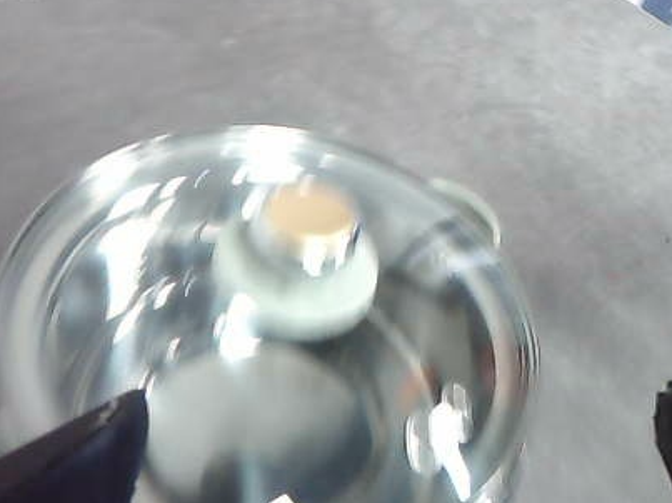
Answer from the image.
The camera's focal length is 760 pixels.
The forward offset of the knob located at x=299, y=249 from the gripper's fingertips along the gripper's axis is 17.1 cm.
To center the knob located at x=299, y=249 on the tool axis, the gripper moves 4.3 cm to the left and 3.2 cm down.
